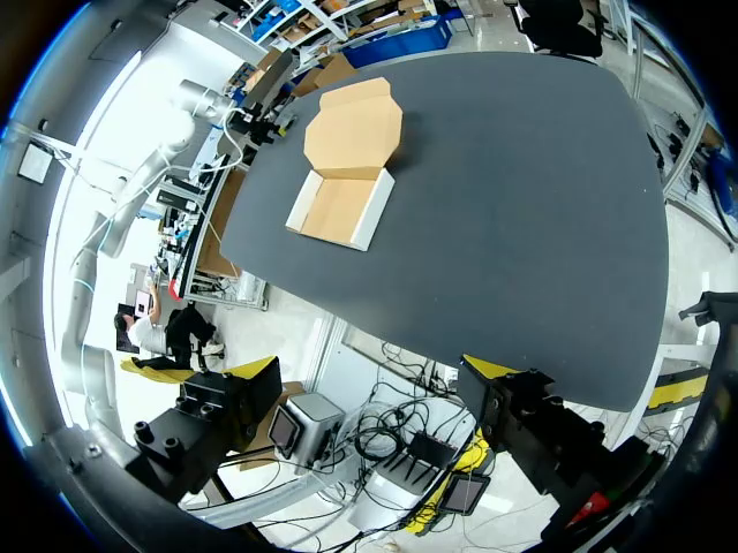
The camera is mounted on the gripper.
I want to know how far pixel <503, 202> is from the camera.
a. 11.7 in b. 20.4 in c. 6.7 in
a
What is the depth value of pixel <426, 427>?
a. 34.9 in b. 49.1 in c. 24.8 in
a
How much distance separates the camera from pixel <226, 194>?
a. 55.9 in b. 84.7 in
a
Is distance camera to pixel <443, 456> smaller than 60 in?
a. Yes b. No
a
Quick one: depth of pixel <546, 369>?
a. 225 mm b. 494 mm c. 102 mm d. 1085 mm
a
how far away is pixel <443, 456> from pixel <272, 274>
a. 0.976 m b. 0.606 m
a
